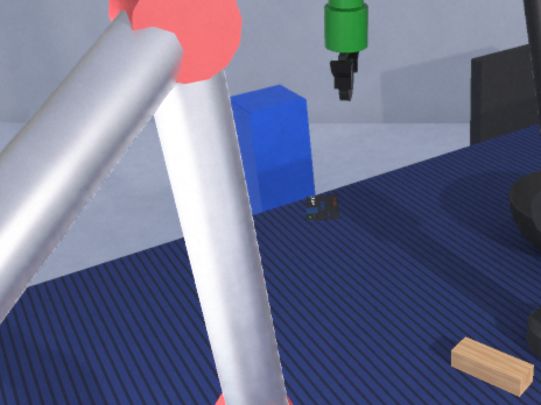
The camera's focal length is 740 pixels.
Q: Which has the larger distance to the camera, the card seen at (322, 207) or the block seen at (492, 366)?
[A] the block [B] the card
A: B
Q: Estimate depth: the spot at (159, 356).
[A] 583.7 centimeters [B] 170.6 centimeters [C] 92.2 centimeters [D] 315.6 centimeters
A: C
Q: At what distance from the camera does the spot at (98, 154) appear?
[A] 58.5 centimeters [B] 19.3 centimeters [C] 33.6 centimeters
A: C
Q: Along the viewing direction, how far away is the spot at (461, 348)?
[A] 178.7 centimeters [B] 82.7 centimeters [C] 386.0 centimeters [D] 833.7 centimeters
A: B
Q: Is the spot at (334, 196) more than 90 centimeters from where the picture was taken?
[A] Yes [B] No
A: A
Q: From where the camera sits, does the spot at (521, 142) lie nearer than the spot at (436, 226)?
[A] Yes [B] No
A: B
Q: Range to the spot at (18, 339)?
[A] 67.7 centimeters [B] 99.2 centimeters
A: B
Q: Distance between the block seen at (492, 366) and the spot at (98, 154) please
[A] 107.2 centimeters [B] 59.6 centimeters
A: B
